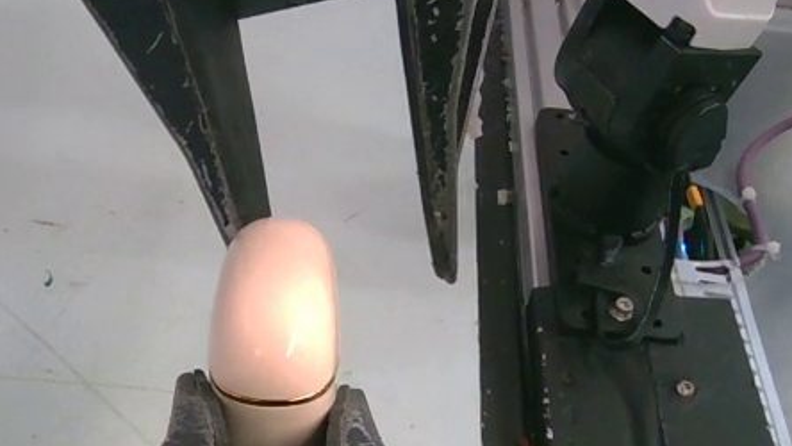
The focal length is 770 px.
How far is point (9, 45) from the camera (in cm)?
58.8
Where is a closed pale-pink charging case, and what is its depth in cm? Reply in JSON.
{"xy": [273, 307], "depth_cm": 12.6}
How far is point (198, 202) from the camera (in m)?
0.493
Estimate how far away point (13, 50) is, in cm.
58.3
